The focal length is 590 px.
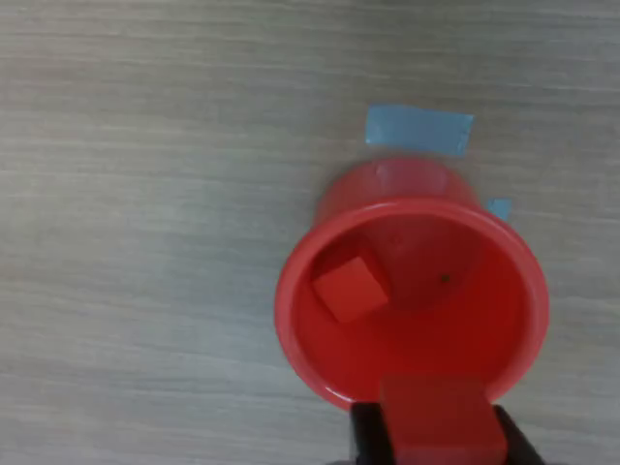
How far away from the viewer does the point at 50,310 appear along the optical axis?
310 mm

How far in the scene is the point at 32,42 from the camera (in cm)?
25.1

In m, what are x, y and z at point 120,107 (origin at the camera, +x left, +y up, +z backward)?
(0.082, 0.056, -0.260)

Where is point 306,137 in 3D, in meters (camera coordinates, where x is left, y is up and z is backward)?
(0.001, 0.043, -0.259)

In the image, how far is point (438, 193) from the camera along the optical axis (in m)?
0.201

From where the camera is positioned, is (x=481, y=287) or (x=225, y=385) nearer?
(x=481, y=287)

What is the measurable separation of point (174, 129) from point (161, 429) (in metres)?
0.178

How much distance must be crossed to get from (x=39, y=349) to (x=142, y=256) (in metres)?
0.087

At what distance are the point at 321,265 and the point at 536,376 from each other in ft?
0.433

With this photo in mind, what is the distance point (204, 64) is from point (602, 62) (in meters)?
0.160

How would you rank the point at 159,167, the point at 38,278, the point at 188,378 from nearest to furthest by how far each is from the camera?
the point at 159,167 < the point at 38,278 < the point at 188,378

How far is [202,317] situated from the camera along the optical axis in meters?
0.305

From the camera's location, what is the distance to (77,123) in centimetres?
26.5

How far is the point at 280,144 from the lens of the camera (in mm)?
262

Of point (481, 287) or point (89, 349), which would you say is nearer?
point (481, 287)

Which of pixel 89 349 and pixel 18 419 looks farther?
pixel 18 419

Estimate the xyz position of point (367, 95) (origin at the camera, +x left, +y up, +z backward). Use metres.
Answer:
(-0.025, 0.058, -0.249)

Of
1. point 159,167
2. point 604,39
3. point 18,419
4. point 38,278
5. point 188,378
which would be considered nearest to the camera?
point 604,39

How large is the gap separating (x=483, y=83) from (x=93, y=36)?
162 millimetres

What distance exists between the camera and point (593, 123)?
0.247 meters

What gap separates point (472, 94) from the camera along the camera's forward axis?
24.6 cm

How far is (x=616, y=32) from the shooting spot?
231mm

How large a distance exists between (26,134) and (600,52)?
245 mm
